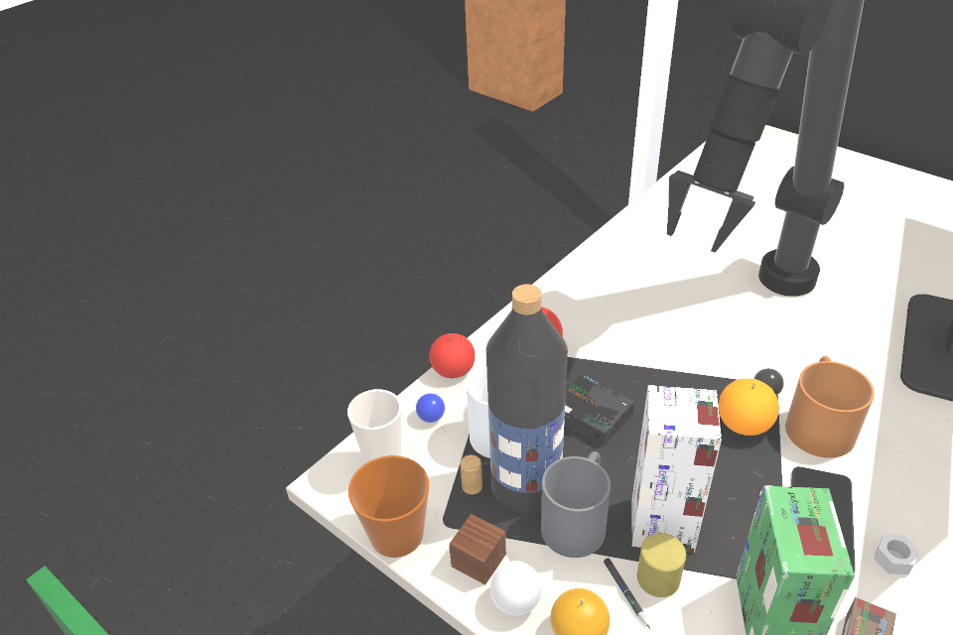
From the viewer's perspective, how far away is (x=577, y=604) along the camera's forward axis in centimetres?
86.2

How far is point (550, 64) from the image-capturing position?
3.29 metres

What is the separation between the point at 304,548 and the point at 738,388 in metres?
1.13

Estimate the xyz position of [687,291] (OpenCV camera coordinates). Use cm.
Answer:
(33.6, -4.2, 132.7)

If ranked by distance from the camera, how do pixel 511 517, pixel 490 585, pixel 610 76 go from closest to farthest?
pixel 490 585 → pixel 511 517 → pixel 610 76

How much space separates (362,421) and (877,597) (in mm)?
627

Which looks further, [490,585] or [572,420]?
[572,420]

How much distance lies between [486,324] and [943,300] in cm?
69.9

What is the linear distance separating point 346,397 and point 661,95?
3.840ft

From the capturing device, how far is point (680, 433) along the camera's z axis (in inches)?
33.17

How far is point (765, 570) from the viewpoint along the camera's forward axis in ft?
2.68

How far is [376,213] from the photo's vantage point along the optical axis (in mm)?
2827

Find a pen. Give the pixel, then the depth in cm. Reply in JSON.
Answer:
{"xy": [625, 590], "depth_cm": 92.6}

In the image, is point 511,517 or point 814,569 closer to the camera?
point 814,569

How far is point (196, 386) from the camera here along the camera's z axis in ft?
7.33

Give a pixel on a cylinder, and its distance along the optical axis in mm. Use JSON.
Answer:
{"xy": [661, 565], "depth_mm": 895}

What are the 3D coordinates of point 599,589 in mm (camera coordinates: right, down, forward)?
(138, 307, 937)

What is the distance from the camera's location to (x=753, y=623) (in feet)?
2.81

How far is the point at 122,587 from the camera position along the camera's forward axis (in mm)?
1781
